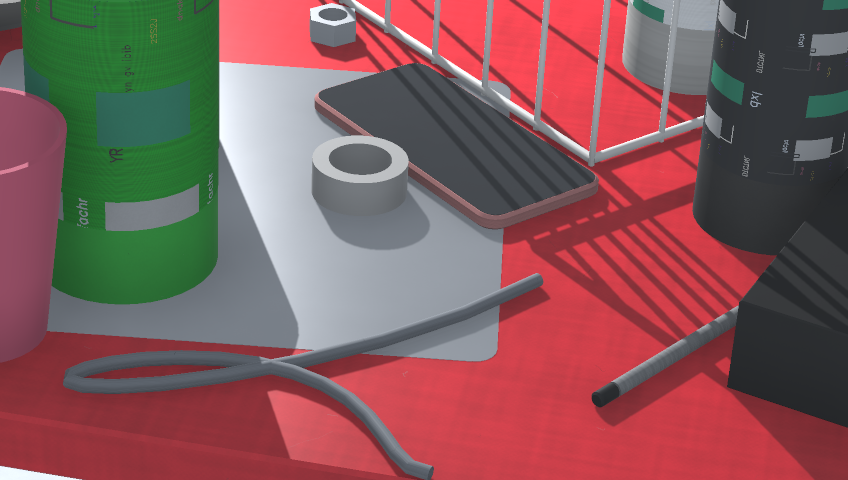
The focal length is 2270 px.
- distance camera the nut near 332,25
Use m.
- 1.28 m
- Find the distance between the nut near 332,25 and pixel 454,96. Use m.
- 0.10 m
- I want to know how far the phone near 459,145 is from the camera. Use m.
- 1.18 m
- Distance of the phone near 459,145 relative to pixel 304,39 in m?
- 0.16 m
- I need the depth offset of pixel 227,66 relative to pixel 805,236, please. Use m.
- 0.22 m
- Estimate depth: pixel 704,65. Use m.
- 1.25 m
